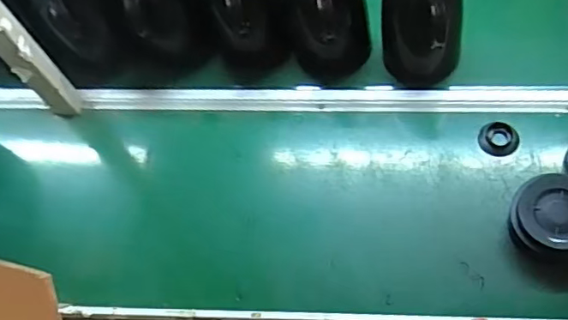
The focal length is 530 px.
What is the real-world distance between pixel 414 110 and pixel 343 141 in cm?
12.7

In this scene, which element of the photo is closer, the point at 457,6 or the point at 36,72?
the point at 457,6

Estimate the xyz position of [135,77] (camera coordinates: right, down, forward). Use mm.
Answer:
(-242, -135, 991)

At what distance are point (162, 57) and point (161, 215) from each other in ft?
0.868

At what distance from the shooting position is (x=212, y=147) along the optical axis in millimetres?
924

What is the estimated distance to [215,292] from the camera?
750 millimetres

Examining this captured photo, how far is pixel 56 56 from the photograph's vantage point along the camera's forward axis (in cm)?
96.1

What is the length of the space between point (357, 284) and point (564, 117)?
403 mm

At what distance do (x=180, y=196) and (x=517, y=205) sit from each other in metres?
0.549

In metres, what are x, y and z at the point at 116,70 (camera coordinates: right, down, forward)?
(-0.271, -0.144, 0.985)

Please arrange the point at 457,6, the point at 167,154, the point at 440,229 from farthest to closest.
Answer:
the point at 167,154 → the point at 457,6 → the point at 440,229

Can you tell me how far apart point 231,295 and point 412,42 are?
460 millimetres

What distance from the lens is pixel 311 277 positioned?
0.733 m

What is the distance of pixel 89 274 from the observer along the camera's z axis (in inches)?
33.14

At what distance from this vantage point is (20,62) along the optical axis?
86.7cm

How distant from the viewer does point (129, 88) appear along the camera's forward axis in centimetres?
99.6

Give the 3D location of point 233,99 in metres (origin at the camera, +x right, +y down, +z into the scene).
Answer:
(-0.077, -0.096, 0.925)

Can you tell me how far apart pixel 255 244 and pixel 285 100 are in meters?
0.237

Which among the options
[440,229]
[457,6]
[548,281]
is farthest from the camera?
[457,6]

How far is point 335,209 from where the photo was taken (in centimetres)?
76.7

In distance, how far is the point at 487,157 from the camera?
0.764 m

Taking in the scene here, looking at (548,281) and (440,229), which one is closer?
(548,281)

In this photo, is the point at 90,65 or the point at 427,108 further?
the point at 90,65
